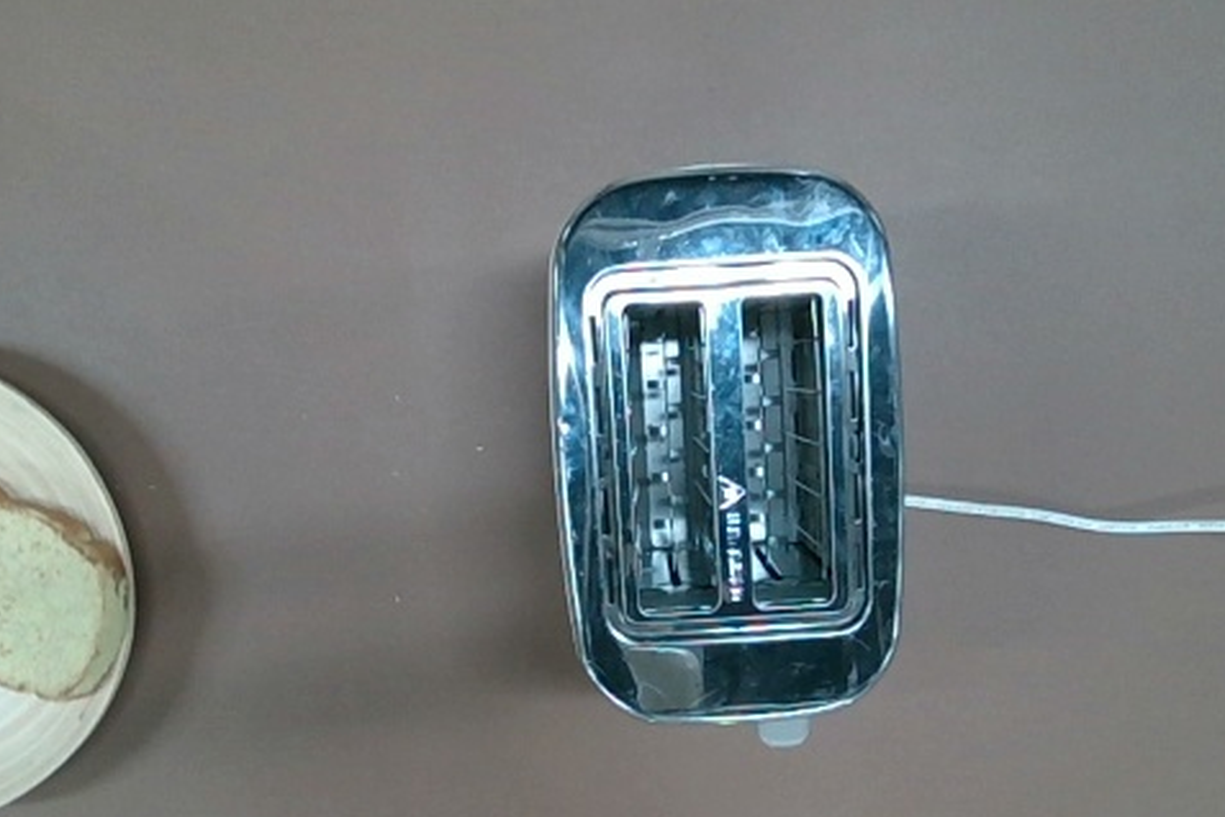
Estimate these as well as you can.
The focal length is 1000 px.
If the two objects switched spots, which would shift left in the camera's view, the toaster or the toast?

The toaster.

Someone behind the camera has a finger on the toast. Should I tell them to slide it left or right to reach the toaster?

Right.

